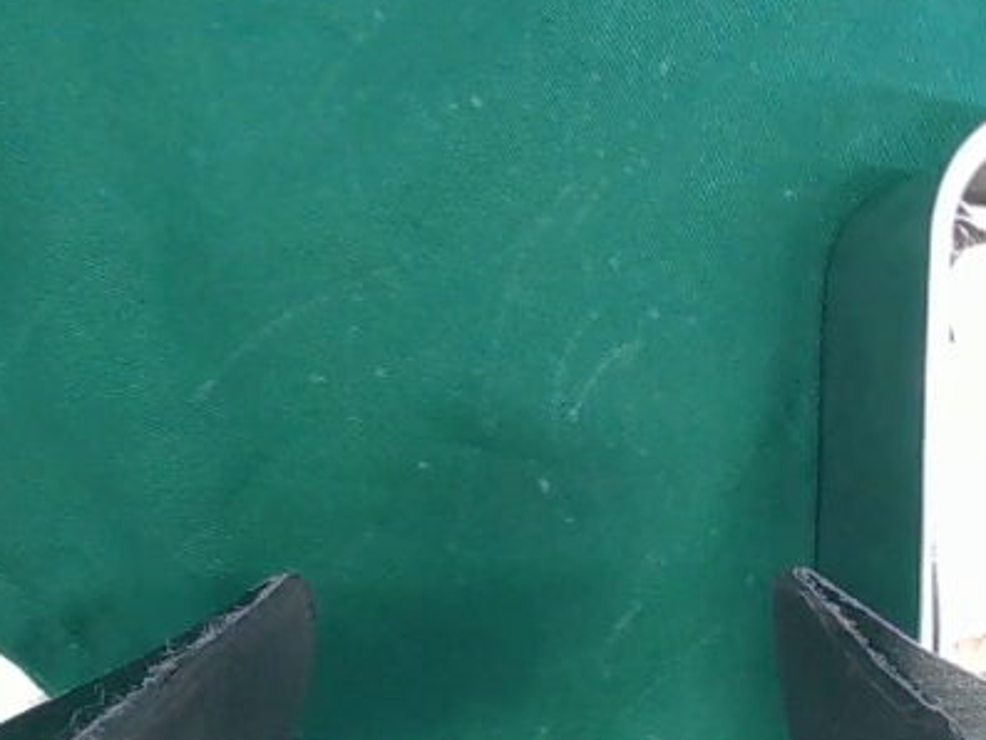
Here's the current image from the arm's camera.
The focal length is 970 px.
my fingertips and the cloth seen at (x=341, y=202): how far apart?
Something like 8.2cm.
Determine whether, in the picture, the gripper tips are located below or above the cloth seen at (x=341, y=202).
The gripper tips appear below the cloth seen at (x=341, y=202) in the picture.
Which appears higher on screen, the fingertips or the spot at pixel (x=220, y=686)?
The fingertips are higher in the photo.
